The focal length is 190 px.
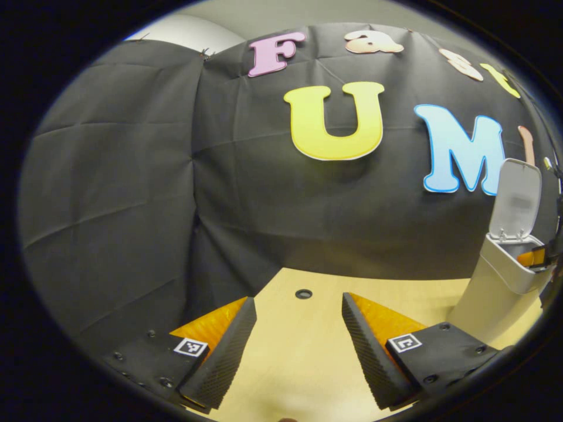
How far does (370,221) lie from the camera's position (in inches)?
21.61

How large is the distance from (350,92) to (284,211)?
0.570 meters

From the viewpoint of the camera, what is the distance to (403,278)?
530mm

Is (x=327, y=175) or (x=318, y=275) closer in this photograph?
(x=327, y=175)

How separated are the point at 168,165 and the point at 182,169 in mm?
81

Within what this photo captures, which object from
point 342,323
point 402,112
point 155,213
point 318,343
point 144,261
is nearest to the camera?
point 318,343

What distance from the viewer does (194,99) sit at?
0.737m

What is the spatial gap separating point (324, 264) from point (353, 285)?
0.144 meters

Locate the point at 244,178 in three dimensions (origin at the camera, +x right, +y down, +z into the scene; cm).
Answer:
(-14.8, -14.8, 72.6)

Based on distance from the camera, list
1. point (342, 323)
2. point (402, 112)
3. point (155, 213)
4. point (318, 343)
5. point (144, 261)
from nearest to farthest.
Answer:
point (318, 343), point (342, 323), point (402, 112), point (144, 261), point (155, 213)

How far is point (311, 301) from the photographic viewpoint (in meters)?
0.510

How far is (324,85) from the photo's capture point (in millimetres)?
557

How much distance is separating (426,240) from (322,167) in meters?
0.453

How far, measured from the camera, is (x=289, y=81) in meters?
0.603

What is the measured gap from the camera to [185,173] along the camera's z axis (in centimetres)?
74.8

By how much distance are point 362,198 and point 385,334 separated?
1.771 ft

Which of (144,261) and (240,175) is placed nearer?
(144,261)

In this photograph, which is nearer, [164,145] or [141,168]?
[141,168]

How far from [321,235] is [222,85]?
0.945 meters

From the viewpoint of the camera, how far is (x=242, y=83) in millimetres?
684

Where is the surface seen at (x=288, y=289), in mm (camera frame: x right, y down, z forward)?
(21, 302, 581)

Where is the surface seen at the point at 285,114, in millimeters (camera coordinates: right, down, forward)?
(10, -415, 620)

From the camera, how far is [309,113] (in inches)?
22.98
